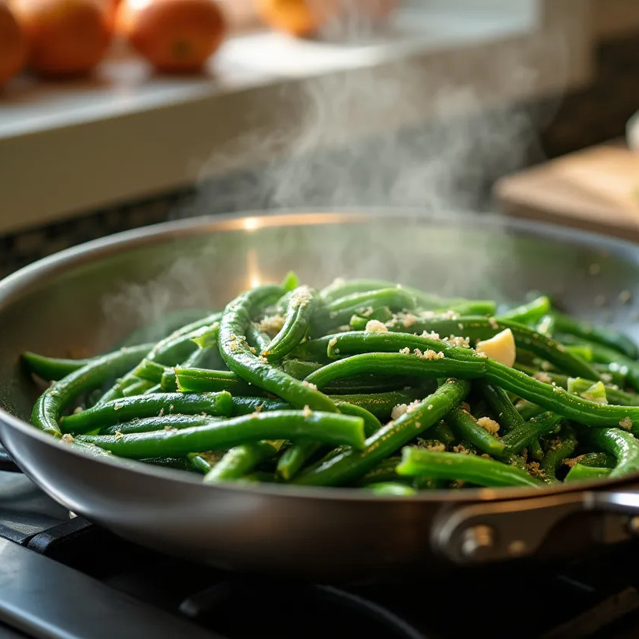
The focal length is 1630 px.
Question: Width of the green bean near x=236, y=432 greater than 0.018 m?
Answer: nope

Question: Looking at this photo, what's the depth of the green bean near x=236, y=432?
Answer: roughly 0.497 m

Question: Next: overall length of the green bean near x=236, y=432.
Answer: roughly 0.087 m

